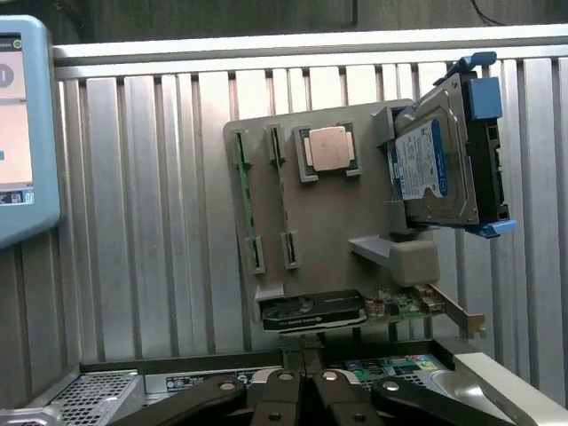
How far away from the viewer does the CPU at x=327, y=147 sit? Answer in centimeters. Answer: 35.6
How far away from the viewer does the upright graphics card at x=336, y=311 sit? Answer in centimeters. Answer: 30.0
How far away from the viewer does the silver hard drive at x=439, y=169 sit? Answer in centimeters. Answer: 26.4
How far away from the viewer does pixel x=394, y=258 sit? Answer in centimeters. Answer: 24.2
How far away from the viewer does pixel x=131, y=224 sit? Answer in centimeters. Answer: 37.5
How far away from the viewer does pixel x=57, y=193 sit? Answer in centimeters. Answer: 34.6
